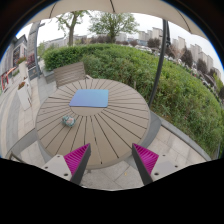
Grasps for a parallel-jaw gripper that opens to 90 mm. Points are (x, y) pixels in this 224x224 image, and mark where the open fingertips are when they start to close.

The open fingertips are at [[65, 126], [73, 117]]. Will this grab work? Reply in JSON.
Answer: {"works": true}

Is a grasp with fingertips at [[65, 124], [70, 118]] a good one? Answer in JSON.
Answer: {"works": false, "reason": "too_narrow"}

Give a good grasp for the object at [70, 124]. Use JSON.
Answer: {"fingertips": [[64, 126], [72, 116]]}

